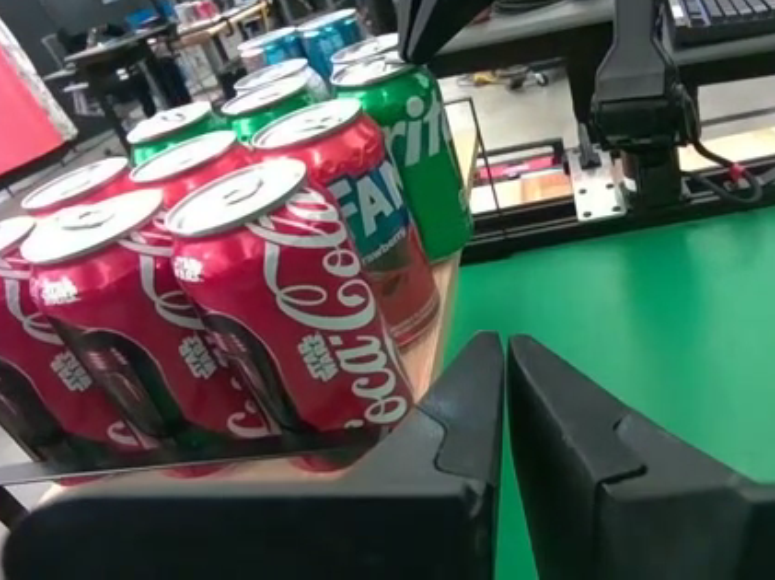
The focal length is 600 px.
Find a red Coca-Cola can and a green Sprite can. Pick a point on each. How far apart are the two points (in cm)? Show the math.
Red Coca-Cola can: at (94, 183), depth ≈ 29.0 cm
Green Sprite can: at (393, 85), depth ≈ 31.7 cm
Offset across the image ≈ 15.4 cm
Depth offset = 31.7 - 29.0 = 2.7 cm
Distance = √(offset across the image² + depth offset²) = √(15.4² + 2.7²) = 15.6 cm
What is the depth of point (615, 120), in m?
0.56
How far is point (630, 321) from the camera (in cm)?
50.6
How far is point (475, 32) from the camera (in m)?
0.95
